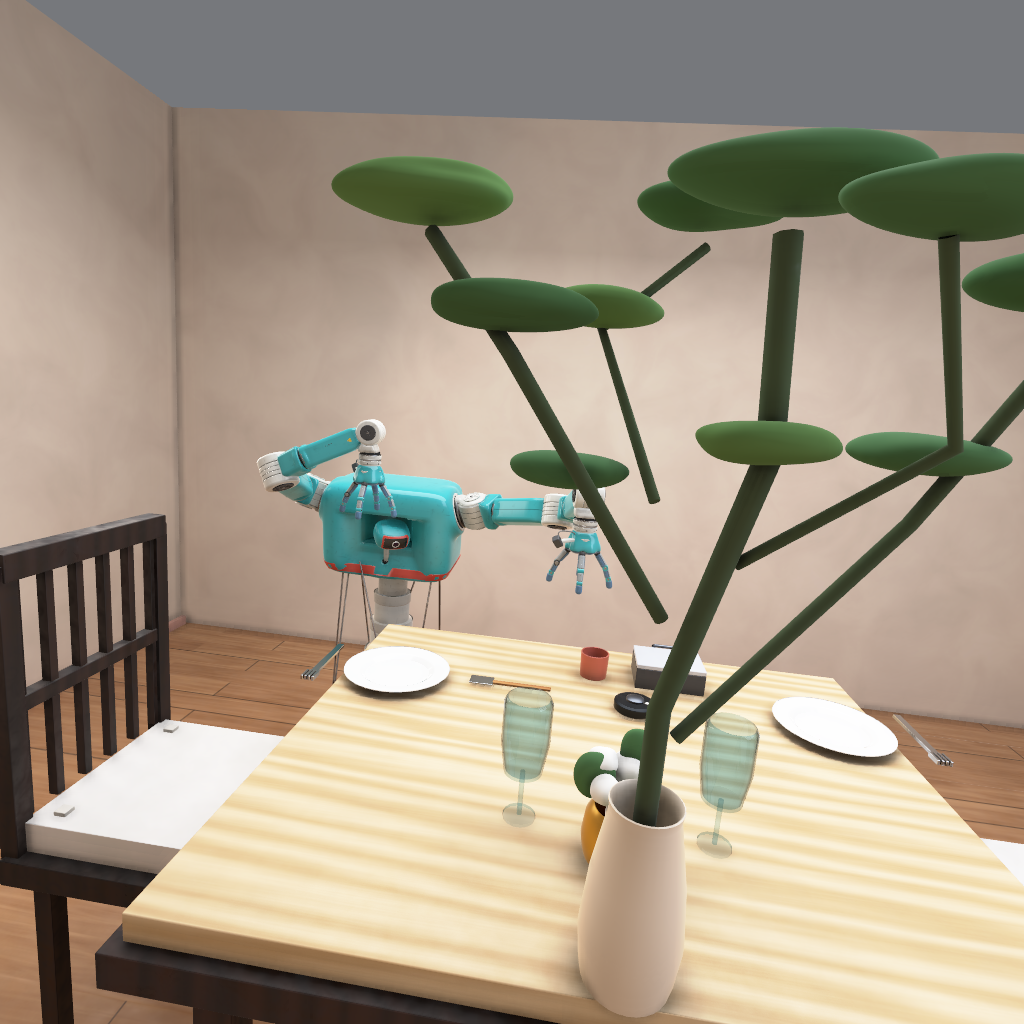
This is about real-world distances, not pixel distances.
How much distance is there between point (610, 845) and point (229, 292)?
3.292 metres

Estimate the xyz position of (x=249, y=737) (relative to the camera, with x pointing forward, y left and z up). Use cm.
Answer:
(143.1, 62.3, -53.5)

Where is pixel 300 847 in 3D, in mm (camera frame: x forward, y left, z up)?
(849, 298, -472)

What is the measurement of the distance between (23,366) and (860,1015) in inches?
120.60

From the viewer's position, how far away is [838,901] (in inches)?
32.70

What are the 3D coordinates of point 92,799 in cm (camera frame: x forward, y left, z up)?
(118.2, 82.2, -56.3)

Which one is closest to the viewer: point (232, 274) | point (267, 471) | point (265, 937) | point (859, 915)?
point (265, 937)

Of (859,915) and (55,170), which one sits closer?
(859,915)

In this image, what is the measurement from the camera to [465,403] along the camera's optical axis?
10.083 ft

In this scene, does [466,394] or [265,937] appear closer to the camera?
[265,937]

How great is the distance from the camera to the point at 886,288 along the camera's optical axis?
2.755 m

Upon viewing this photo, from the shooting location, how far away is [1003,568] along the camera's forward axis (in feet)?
9.495

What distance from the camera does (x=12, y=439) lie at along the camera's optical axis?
2.341 metres

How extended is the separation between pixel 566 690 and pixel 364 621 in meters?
2.179

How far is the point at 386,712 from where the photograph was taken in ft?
4.025

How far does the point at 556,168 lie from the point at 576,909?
296.4 centimetres

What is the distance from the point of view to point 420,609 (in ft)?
10.792

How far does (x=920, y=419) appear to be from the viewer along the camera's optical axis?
282.9cm

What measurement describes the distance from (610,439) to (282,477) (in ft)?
5.923

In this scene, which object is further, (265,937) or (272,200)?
(272,200)

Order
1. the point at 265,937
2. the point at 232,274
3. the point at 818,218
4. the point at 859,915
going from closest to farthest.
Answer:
the point at 265,937, the point at 859,915, the point at 818,218, the point at 232,274

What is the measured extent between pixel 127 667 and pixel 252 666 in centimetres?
175.3

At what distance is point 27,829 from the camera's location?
3.638 feet
